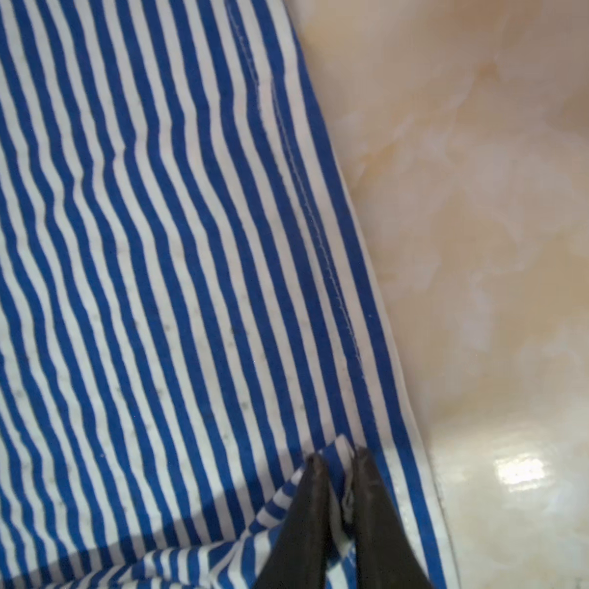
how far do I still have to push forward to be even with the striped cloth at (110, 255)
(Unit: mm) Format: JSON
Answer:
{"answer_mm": 46}
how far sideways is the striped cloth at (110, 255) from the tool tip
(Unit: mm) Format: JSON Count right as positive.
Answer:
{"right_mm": -79}
